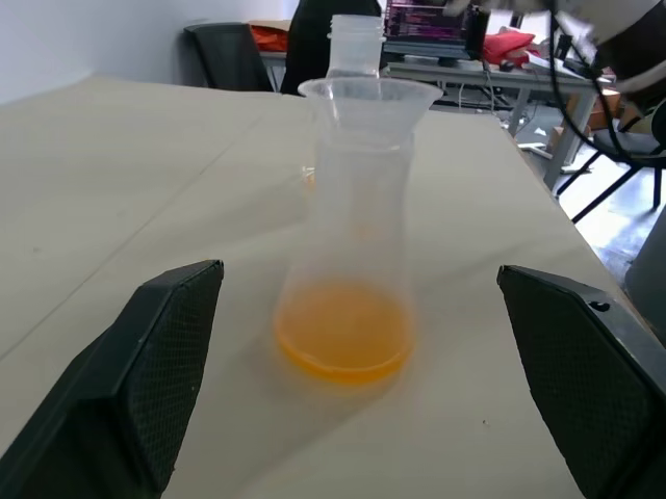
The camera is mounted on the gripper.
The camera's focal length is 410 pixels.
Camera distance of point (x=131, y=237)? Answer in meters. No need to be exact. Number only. 0.33
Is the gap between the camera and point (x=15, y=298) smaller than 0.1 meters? no
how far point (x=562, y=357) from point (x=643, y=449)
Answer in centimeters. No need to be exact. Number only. 2
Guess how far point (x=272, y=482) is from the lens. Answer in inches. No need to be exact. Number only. 7
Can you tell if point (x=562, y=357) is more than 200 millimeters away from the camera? no
